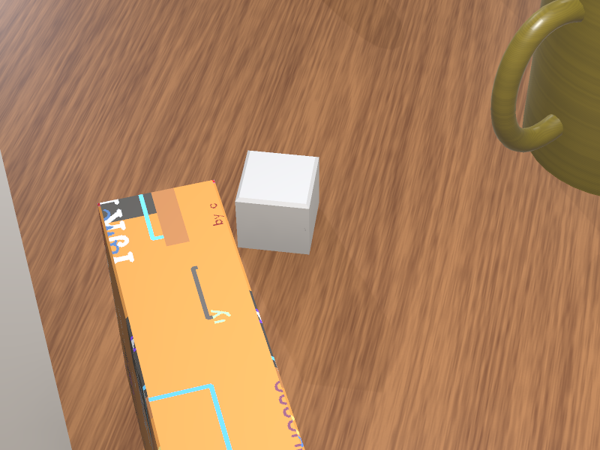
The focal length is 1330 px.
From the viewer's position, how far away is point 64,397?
0.494 metres

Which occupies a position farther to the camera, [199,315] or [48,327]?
[48,327]

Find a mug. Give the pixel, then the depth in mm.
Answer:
[554, 91], 545 mm

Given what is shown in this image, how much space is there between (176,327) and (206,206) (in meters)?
0.050

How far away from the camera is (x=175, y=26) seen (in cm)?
64.4

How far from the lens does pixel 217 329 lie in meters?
0.395

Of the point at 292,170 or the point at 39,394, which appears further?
the point at 292,170

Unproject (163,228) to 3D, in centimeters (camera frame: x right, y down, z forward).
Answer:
(-4.3, 0.1, 42.4)

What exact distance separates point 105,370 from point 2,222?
0.184 meters

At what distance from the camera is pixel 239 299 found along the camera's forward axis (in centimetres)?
40.3

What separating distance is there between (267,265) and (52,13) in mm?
198

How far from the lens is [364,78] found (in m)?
0.616

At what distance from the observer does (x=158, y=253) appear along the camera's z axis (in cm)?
41.6

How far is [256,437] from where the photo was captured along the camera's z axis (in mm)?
369

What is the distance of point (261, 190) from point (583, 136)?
0.135m

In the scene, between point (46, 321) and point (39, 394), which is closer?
point (39, 394)

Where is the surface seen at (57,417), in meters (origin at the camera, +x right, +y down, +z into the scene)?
(-0.071, 0.056, 0.389)

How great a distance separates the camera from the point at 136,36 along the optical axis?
2.096 feet
